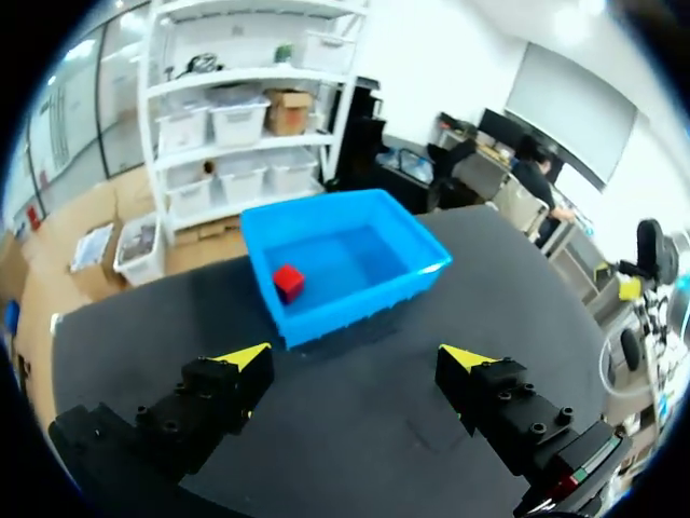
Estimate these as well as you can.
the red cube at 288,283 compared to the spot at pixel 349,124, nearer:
the red cube at 288,283
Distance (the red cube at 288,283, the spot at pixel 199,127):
45 in
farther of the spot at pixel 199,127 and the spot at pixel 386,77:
the spot at pixel 386,77
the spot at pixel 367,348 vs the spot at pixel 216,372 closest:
the spot at pixel 216,372
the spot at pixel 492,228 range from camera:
21 in
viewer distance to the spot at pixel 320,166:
62 in
